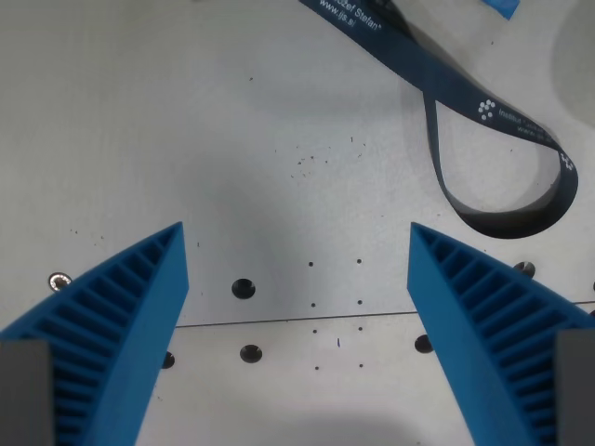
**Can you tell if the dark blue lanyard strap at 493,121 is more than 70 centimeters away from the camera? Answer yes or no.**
No

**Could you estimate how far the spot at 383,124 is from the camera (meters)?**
0.377

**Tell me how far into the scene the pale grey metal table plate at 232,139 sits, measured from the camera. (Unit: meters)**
0.380

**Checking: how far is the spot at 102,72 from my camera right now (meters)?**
0.359

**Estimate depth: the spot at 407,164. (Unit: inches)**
15.3

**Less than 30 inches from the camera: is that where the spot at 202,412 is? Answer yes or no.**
Yes

